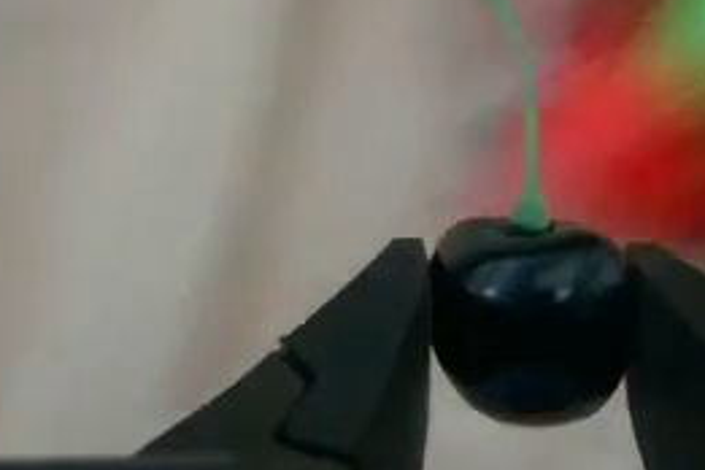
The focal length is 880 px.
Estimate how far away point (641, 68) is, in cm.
23.7
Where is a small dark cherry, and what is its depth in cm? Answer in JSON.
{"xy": [528, 325], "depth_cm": 9.3}
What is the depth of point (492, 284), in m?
0.09
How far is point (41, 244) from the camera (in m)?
0.25
